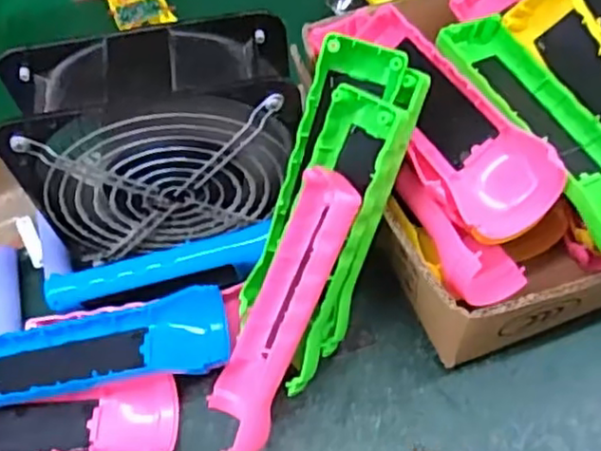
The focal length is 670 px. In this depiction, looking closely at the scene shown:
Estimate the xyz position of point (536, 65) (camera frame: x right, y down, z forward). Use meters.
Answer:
(0.131, -0.088, 0.371)

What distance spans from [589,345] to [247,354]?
199 mm

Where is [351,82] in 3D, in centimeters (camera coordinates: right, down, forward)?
(2.6, -7.3, 34.1)

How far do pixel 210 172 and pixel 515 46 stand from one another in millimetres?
184

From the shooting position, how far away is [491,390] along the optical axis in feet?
1.260

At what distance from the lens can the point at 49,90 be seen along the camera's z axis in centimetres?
35.1

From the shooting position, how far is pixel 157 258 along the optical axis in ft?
1.299

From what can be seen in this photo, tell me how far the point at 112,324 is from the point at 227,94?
6.24 inches

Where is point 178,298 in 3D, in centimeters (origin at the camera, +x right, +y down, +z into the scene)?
(-7.1, 4.2, 38.9)

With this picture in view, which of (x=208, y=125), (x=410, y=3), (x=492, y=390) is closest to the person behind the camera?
(x=208, y=125)

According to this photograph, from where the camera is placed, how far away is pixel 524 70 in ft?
1.232

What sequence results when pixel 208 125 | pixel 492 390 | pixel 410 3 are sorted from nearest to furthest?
pixel 208 125 → pixel 492 390 → pixel 410 3

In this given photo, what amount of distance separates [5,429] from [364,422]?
20.5 cm

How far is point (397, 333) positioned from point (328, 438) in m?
0.075

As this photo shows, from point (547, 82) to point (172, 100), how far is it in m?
0.202

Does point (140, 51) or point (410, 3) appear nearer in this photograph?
point (140, 51)

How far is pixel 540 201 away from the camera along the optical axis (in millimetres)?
329

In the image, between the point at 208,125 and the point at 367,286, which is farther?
the point at 367,286

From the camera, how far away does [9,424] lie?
386 millimetres

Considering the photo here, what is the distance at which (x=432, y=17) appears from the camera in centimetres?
44.4

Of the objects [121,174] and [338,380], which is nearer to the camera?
[121,174]

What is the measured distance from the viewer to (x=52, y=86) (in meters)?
0.352

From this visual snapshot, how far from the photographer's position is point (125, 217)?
0.381 m
